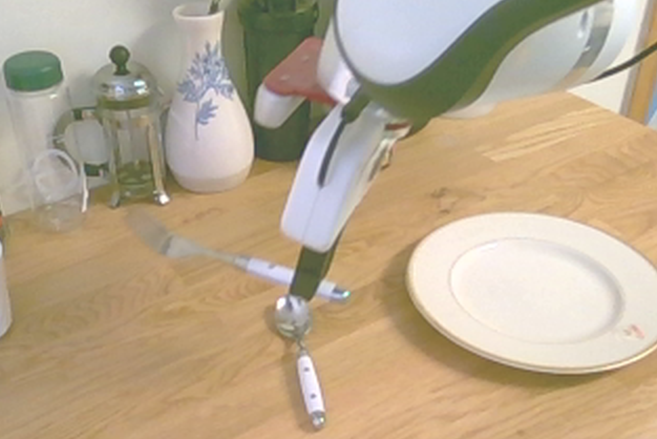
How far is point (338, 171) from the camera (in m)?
0.508
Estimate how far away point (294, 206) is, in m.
0.526
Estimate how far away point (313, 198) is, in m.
0.519
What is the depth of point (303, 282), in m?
0.665
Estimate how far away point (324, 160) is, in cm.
49.9
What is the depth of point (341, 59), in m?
0.532
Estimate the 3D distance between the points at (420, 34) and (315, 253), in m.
0.279
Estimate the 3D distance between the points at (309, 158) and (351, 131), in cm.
3.2
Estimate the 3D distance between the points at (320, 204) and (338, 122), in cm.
5.4
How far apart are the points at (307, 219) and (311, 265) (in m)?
0.126
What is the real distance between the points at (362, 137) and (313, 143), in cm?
3.1
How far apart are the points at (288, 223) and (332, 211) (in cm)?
3.2
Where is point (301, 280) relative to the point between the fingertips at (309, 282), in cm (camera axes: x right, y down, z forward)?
-0.7, -0.2, -1.0
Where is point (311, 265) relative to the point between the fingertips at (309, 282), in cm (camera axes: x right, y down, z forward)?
0.1, -1.3, -2.6
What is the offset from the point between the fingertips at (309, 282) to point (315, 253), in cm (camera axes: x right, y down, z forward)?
0.4, -2.3, -3.6
